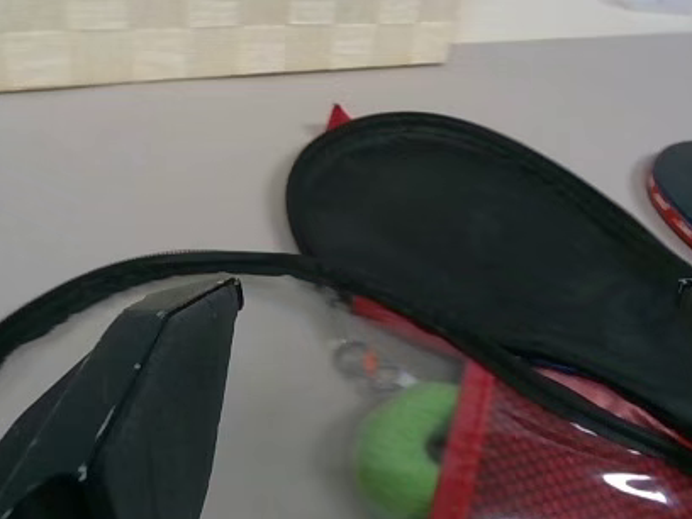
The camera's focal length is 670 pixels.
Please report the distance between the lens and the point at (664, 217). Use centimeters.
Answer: 36.2 cm.
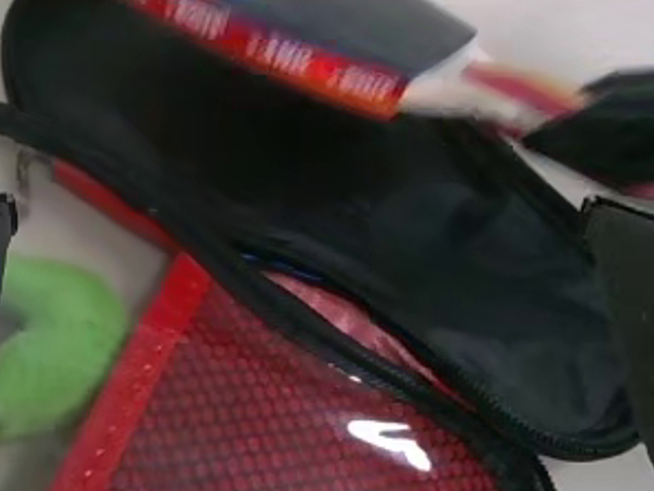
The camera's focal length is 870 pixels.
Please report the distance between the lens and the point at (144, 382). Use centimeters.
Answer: 21.1 cm.
